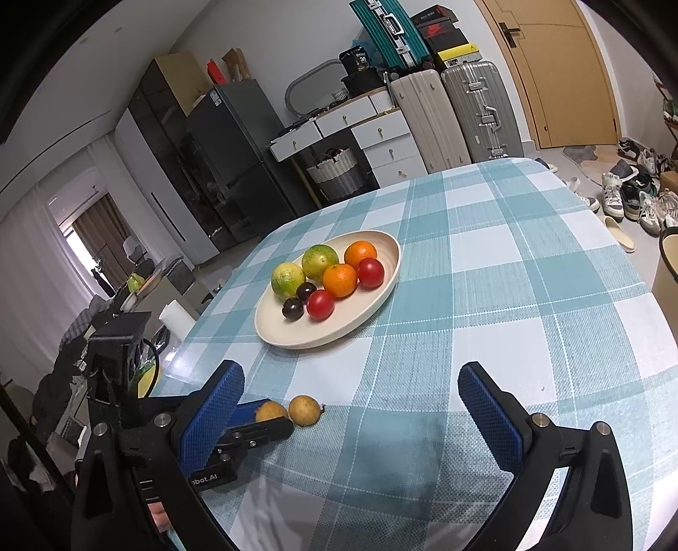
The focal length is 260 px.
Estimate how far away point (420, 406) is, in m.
0.16
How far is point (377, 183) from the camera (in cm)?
164.1
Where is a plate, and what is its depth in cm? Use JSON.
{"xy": [274, 329], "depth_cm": 30.6}
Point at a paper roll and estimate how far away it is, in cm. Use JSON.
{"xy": [177, 320], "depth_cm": 56.6}
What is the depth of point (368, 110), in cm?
128.1
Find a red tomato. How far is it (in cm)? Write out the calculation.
Location: (370, 270)
Edges: (370, 258), (370, 288)
Span in pixels = 288 - 258 = 30 px
Physical span ≈ 3.2 cm
Distance = focal length · physical span / span in pixels = 260 · 3.2 / 30 = 27.7 cm
